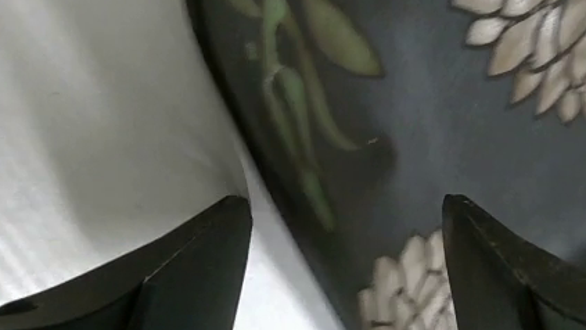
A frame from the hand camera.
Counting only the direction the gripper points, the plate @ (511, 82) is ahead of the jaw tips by 3.9 cm.
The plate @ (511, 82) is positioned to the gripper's right.
